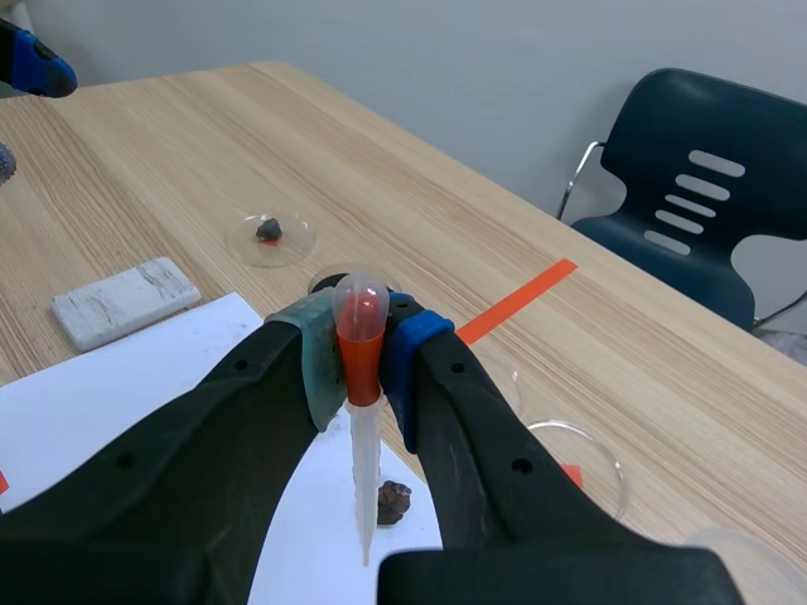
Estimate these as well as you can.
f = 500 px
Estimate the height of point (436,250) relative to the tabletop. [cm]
0.0
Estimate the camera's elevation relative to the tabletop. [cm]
32.7
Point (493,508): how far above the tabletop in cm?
26.9
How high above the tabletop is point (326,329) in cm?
24.5
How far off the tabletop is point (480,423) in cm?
26.5
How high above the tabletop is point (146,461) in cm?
26.4
